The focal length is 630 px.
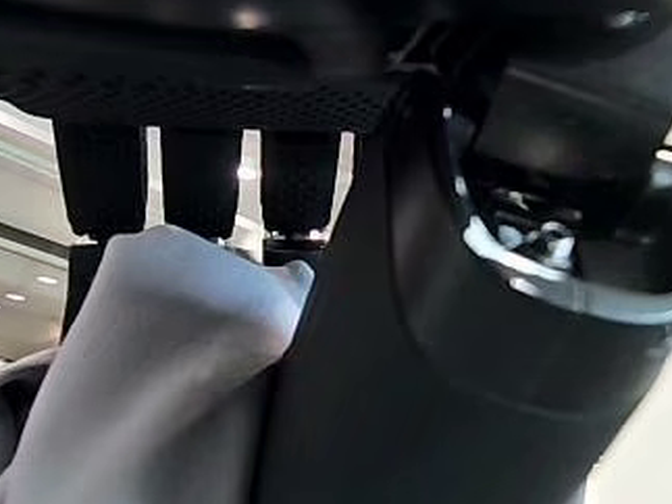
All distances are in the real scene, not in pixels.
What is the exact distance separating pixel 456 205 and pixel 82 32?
0.127 ft

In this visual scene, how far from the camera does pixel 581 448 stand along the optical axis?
0.228 feet

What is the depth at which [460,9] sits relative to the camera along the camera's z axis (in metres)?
0.057

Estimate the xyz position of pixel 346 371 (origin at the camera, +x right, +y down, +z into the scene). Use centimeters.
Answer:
(0.1, 1.4, 7.4)

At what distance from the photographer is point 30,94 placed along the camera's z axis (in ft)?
0.244

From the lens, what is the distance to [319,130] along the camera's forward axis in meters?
0.088

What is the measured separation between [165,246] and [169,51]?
0.037m

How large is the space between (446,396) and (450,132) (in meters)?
0.027

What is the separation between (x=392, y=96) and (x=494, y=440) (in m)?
0.040

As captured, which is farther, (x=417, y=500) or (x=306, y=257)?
(x=306, y=257)

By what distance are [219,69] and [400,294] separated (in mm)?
30

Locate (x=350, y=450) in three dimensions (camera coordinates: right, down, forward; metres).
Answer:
(0.002, 0.024, 0.076)

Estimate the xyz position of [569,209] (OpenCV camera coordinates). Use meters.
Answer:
(0.024, -0.004, 0.067)

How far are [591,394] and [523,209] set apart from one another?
0.063 ft

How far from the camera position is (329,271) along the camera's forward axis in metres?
0.076

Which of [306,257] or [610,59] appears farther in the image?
[306,257]

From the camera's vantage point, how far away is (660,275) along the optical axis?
6.5 centimetres

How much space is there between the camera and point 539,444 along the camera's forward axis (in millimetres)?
68

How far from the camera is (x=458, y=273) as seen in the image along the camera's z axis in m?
0.063

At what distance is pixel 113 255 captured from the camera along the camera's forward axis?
88 mm
